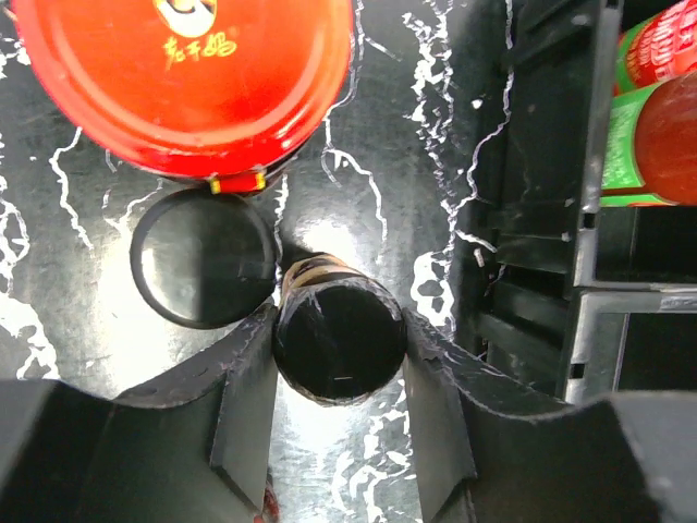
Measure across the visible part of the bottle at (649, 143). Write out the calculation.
True size ≈ 4.9 cm
Endpoints: (649, 86), (649, 205)
Size in pixels = 205 - 86 = 119 px
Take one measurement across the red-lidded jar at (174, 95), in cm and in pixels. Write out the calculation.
True size ≈ 5.7 cm
Endpoints: (51, 95), (335, 95)
Size in pixels = 335 - 51 = 284 px
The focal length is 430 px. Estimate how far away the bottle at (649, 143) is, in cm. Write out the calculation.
Depth = focal length · true size / size in pixels = 430 · 4.9 / 119 = 17.7 cm
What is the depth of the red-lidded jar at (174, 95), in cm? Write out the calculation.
Depth = focal length · true size / size in pixels = 430 · 5.7 / 284 = 8.6 cm
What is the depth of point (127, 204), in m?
0.208
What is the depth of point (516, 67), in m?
0.237
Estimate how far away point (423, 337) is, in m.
0.115
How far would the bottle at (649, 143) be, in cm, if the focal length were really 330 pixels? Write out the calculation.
Depth = focal length · true size / size in pixels = 330 · 4.9 / 119 = 13.6 cm
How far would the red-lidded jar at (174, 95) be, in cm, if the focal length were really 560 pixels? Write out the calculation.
Depth = focal length · true size / size in pixels = 560 · 5.7 / 284 = 11.2 cm
